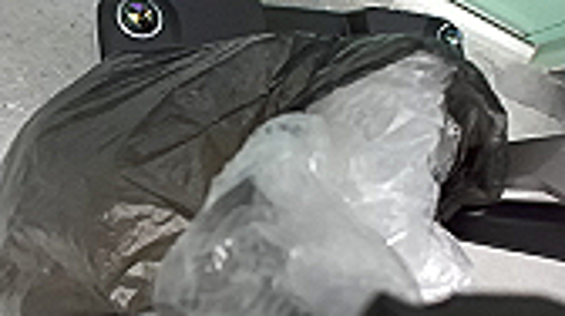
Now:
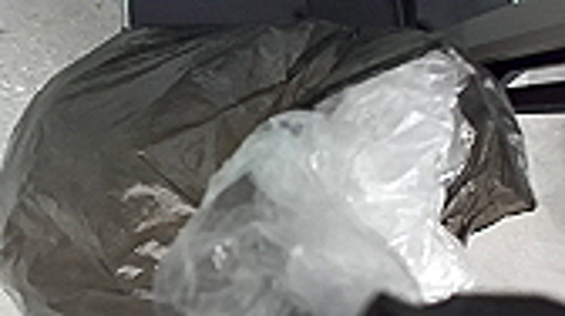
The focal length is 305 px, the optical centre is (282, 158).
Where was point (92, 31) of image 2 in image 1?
[64, 48]
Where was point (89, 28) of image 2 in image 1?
[62, 44]
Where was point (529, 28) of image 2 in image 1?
moved
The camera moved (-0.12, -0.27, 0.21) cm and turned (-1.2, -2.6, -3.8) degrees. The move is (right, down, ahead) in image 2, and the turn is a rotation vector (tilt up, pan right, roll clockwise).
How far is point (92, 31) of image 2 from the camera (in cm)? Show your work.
In image 1: (64, 48)
Lens distortion: small
With the camera's turn undone = (64, 48) rotated by (1.2, 2.6, 3.8) degrees = (90, 31)
Shift in x = 90 - 92 = -2 px, too small to triangulate
Depth by eye ≈ 55.4 cm
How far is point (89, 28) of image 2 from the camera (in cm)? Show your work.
In image 1: (62, 44)
Lens distortion: small
With the camera's turn undone = (62, 44) rotated by (1.2, 2.6, 3.8) degrees = (89, 27)
Shift in y = 27 - 28 = -1 px, too small to triangulate
Depth by eye ≈ 56.6 cm
